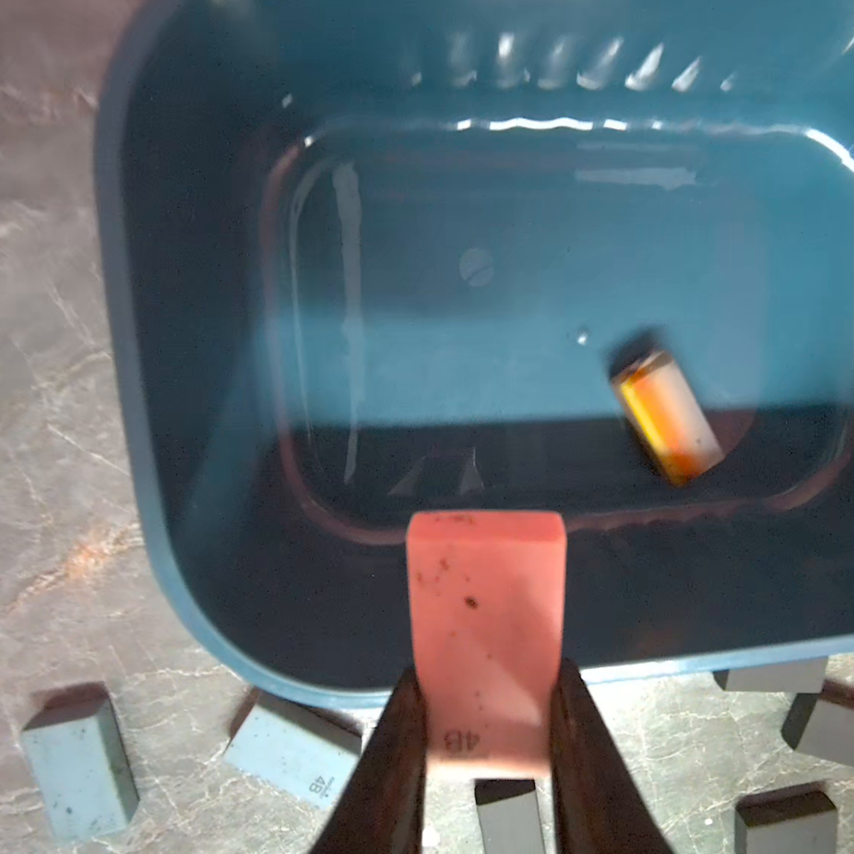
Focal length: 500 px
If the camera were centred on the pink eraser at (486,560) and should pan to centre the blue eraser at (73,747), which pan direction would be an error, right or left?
right
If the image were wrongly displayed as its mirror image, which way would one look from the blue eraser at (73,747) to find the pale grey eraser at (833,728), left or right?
left
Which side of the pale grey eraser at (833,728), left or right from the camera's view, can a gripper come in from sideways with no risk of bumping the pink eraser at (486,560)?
right
